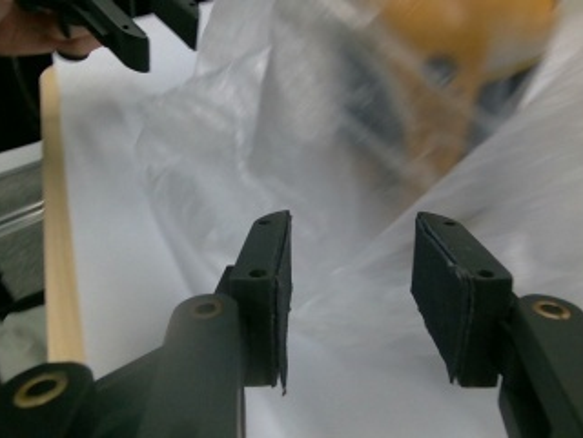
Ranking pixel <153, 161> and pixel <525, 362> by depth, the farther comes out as pixel <153, 161>.
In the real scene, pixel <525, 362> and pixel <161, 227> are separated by 22.6 centimetres, point to point.
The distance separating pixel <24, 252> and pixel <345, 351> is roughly 134.5 centimetres.
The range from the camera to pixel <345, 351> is 18.3 centimetres.
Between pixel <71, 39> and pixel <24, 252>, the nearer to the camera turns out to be pixel <71, 39>.
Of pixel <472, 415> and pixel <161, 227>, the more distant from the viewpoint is pixel <161, 227>.
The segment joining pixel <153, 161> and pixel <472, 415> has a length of 25.8 centimetres.
